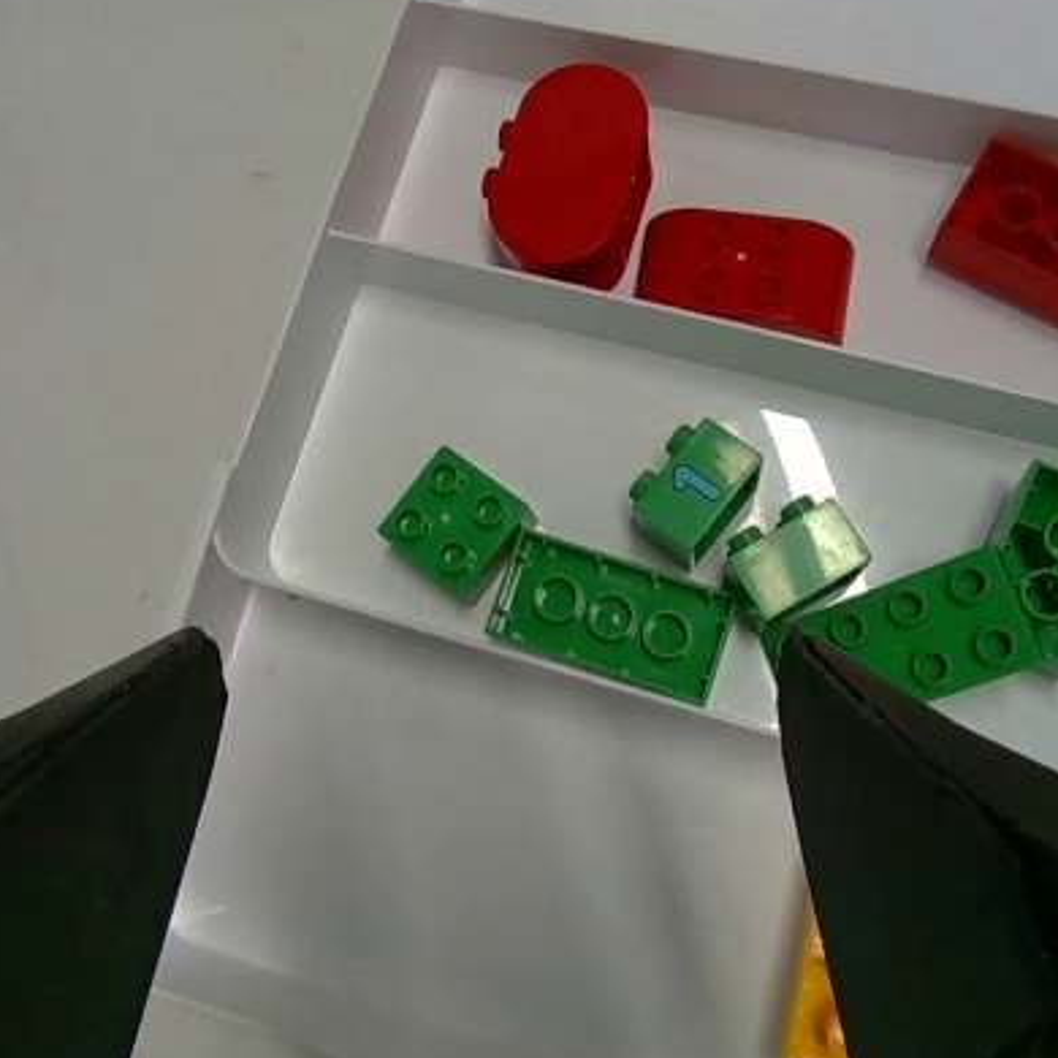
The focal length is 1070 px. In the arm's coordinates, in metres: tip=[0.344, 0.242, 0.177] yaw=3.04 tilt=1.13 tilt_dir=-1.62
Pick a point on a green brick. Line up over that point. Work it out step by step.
Green brick: pixel (625, 619)
Going straight down, the gripper lands at: (583, 728)
Error right in the picture: about 0.013 m
Error up in the picture: about 0.028 m
Picture right, in the arm's axes = (cos(yaw), sin(yaw)) = (cos(3.04), sin(3.04)) = (-0.995, 0.101)
Picture up, in the arm's axes = (-sin(yaw), cos(yaw)) = (-0.101, -0.995)
Move = error right * picture right + error up * picture up = 0.013 * (-0.995, 0.101) + 0.028 * (-0.101, -0.995) = (-0.016, -0.027) m
Target = tip + move = (0.344, 0.242) + (-0.016, -0.027) = (0.328, 0.215) m
Length of the move = sqrt((-0.016)^2 + (-0.027)^2) = 0.031 m
Lined up before the move (within 0.02 m)? 0.031 >= 0.02, so no
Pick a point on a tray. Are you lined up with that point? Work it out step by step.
Tray: pixel (492, 874)
Going straight down, the gripper lands at: (583, 728)
Error right in the picture: about -0.025 m
Error up in the picture: about -0.041 m
Picture right, in the arm's axes = (cos(yaw), sin(yaw)) = (cos(3.04), sin(3.04)) = (-0.995, 0.101)
Picture up, in the arm's axes = (-sin(yaw), cos(yaw)) = (-0.101, -0.995)
Move = error right * picture right + error up * picture up = -0.025 * (-0.995, 0.101) + (-0.041) * (-0.101, -0.995) = (0.029, 0.038) m
Target = tip + move = (0.344, 0.242) + (0.029, 0.038) = (0.373, 0.280) m
Length of the move = sqrt(0.029^2 + 0.038^2) = 0.048 m
Lined up (within 0.02 m)? 0.048 >= 0.02, so no
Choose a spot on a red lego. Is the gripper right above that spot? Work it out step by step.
Red lego: pixel (1051, 240)
Going straight down, the gripper lands at: (583, 728)
Error right in the picture: about 0.131 m
Error up in the picture: about 0.129 m
Picture right, in the arm's axes = (cos(yaw), sin(yaw)) = (cos(3.04), sin(3.04)) = (-0.995, 0.101)
Picture up, in the arm's axes = (-sin(yaw), cos(yaw)) = (-0.101, -0.995)
Move = error right * picture right + error up * picture up = 0.131 * (-0.995, 0.101) + 0.129 * (-0.101, -0.995) = (-0.143, -0.115) m
Target = tip + move = (0.344, 0.242) + (-0.143, -0.115) = (0.201, 0.127) m
Length of the move = sqrt((-0.143)^2 + (-0.115)^2) = 0.184 m
Lined up (within 0.02 m)? 0.184 >= 0.02, so no
